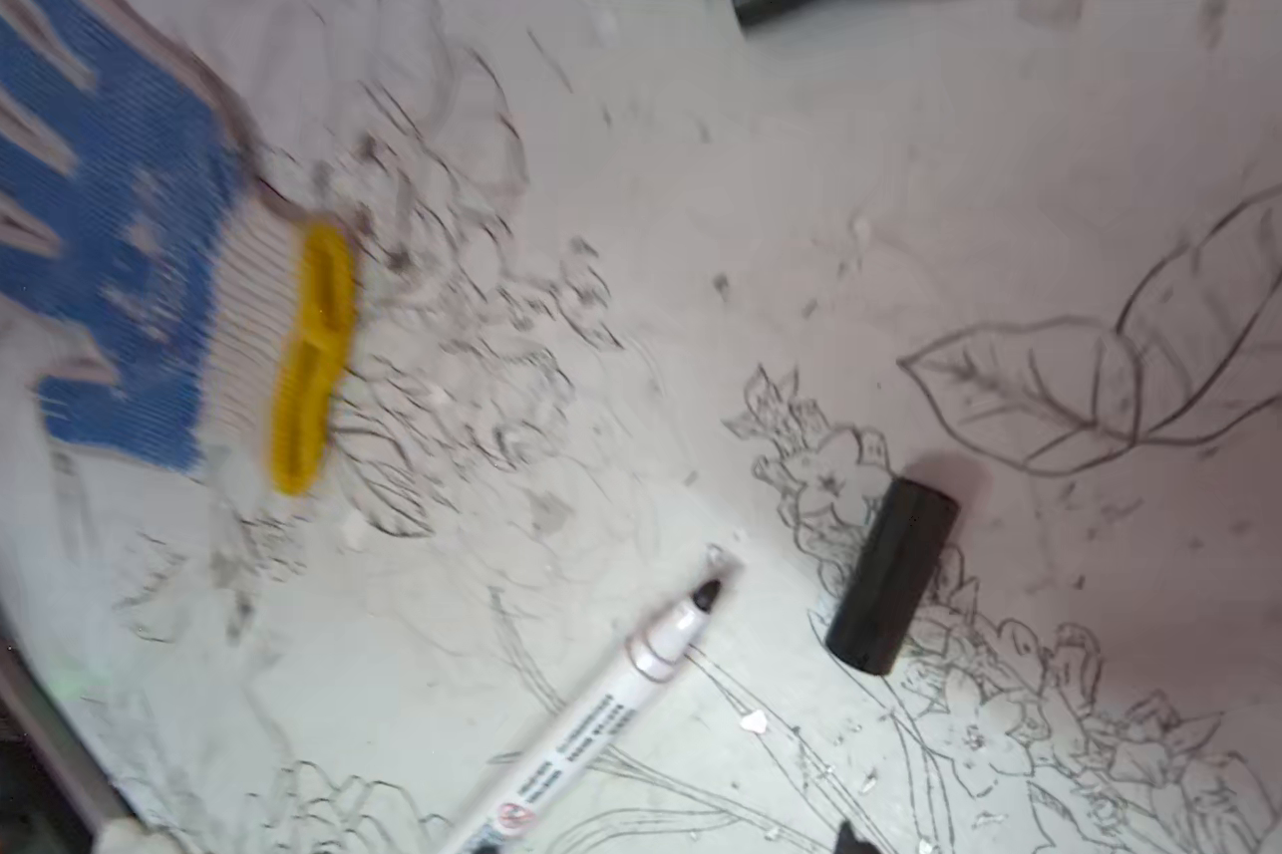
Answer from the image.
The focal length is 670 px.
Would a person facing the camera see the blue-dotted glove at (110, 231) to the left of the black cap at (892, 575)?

no

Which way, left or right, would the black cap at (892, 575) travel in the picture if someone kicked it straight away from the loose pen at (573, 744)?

right

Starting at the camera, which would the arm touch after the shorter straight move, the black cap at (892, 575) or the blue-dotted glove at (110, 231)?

the black cap

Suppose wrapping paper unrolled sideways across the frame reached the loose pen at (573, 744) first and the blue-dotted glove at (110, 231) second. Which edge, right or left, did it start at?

right

